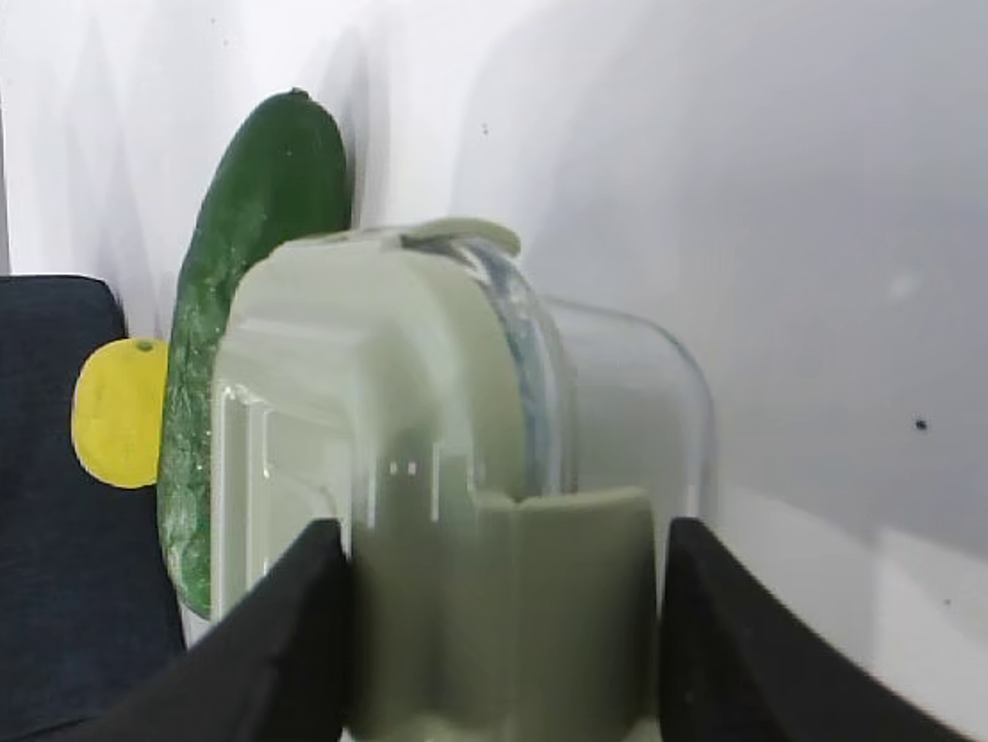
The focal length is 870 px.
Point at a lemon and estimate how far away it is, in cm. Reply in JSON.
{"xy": [120, 391], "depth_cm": 36.4}
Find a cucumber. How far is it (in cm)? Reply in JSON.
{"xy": [279, 188], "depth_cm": 24.0}
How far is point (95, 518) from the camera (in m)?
0.428
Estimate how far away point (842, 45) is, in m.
0.126
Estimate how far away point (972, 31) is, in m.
0.111
